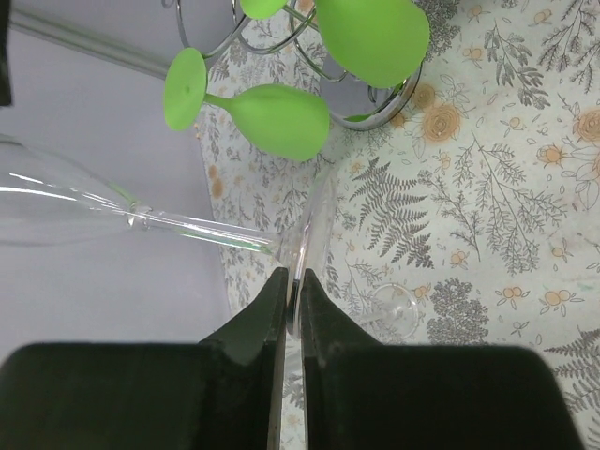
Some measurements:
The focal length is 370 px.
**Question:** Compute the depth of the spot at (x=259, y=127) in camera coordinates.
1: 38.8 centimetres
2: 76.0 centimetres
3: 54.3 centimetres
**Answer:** 1: 38.8 centimetres

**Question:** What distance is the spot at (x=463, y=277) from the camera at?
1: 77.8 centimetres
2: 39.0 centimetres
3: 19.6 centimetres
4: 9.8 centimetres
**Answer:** 2: 39.0 centimetres

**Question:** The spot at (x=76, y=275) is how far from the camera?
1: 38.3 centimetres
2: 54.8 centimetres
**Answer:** 2: 54.8 centimetres

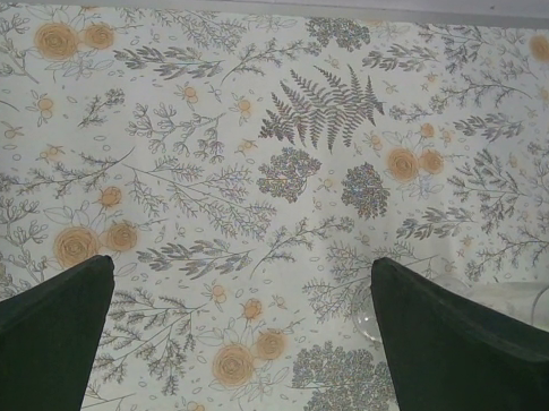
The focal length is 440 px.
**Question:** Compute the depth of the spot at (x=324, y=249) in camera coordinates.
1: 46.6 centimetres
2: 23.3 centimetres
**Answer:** 1: 46.6 centimetres

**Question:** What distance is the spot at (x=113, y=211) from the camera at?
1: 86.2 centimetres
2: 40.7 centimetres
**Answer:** 2: 40.7 centimetres

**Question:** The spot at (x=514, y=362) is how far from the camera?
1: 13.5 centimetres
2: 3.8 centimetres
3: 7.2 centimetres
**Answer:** 3: 7.2 centimetres

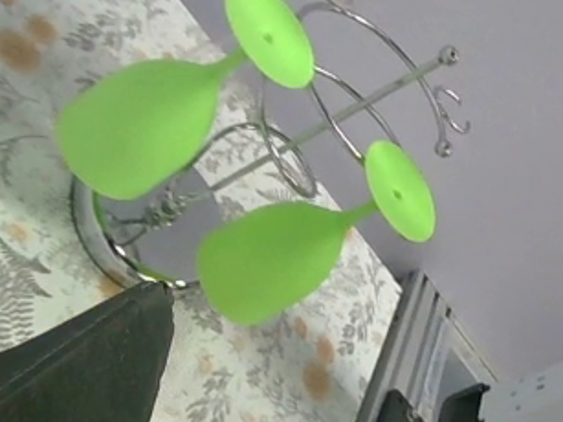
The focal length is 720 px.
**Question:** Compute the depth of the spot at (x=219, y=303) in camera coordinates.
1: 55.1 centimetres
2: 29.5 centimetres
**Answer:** 1: 55.1 centimetres

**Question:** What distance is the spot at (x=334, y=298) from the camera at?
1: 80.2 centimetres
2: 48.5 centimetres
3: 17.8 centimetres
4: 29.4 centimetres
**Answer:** 1: 80.2 centimetres

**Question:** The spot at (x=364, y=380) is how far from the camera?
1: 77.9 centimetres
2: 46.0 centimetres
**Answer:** 1: 77.9 centimetres

